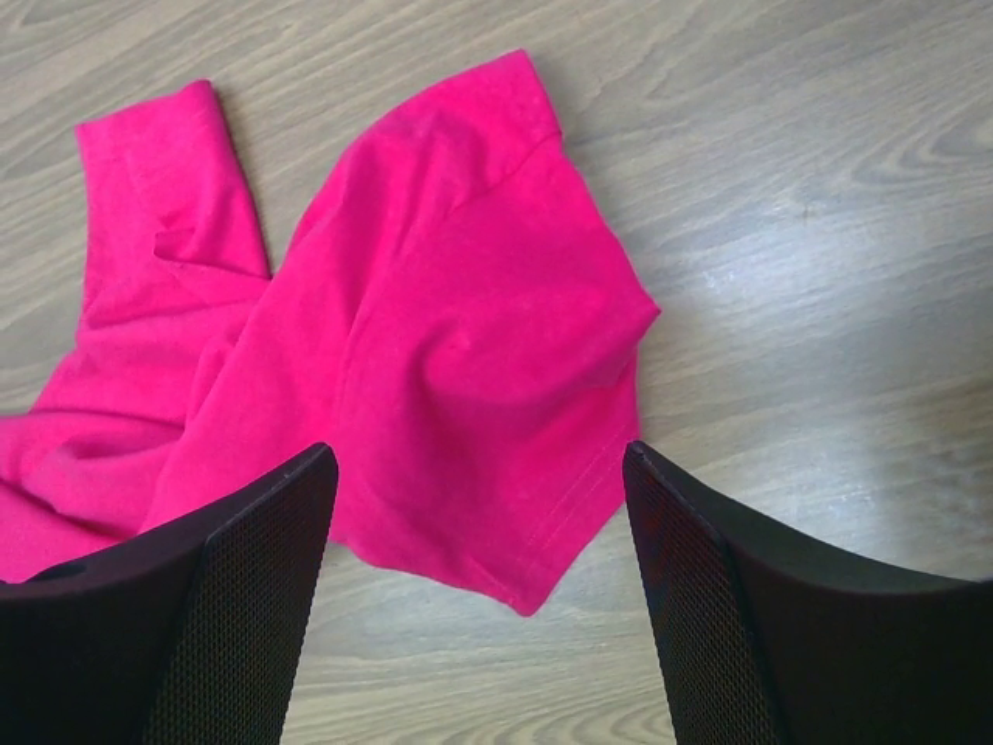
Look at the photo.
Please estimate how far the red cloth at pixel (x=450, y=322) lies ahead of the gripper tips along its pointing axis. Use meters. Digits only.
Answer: 0.092
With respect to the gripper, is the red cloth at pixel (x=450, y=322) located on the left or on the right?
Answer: left
